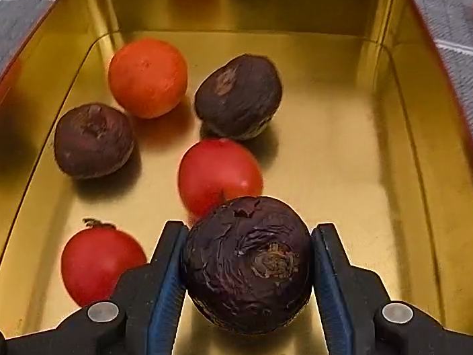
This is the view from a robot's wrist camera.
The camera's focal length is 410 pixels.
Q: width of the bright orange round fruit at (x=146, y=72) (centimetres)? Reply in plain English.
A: Approximately 3.6 centimetres.
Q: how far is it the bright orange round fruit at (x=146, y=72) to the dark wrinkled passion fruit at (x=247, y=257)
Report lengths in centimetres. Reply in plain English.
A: Best guess: 10.5 centimetres.
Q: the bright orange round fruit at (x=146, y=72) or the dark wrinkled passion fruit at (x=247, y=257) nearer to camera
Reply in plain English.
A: That would be the dark wrinkled passion fruit.
